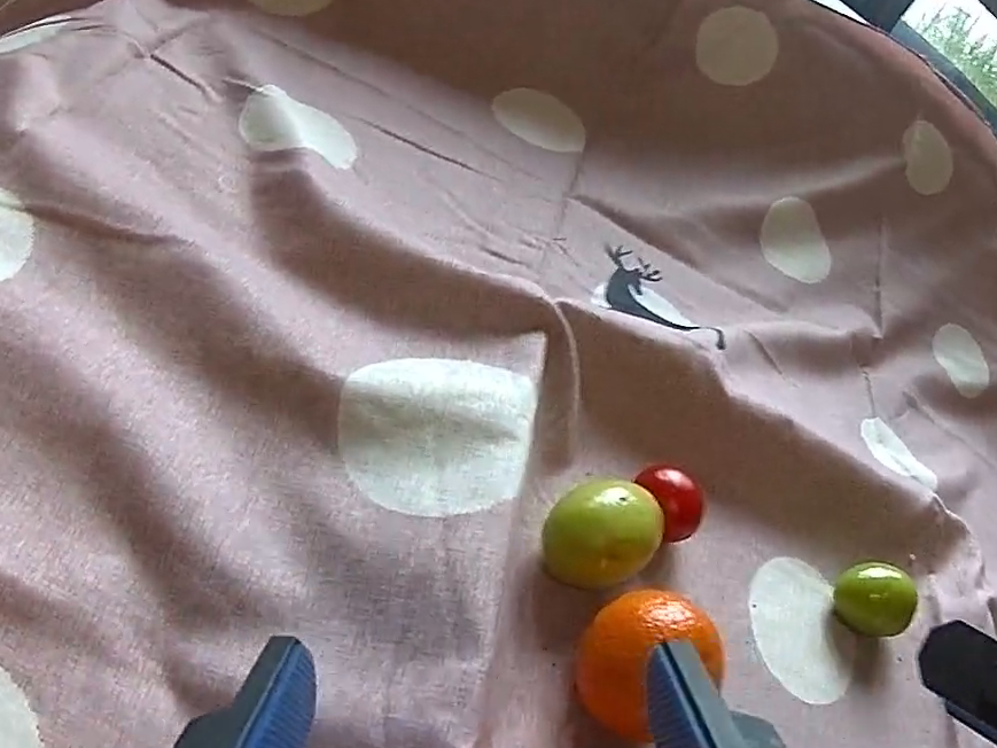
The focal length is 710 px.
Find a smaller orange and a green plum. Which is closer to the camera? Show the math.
Smaller orange: pixel (625, 633), depth ≈ 19.5 cm
Green plum: pixel (600, 535), depth ≈ 22.0 cm
Compare the depths: 19.5 < 22.0
Closer: smaller orange
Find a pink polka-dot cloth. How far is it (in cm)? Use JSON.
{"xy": [434, 177], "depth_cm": 33.9}
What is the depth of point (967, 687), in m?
0.136
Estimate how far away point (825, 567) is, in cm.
30.7
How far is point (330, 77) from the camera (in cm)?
35.4
